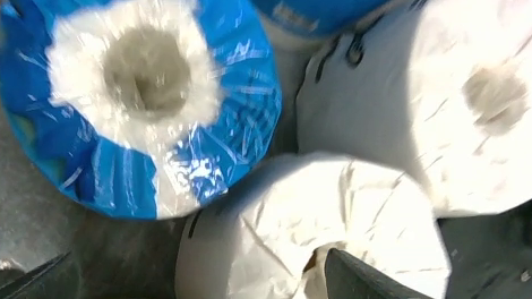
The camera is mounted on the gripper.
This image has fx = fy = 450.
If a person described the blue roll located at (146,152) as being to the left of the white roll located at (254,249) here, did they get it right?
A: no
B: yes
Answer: B
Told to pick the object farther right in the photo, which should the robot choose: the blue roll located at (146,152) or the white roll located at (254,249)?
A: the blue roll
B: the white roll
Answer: B
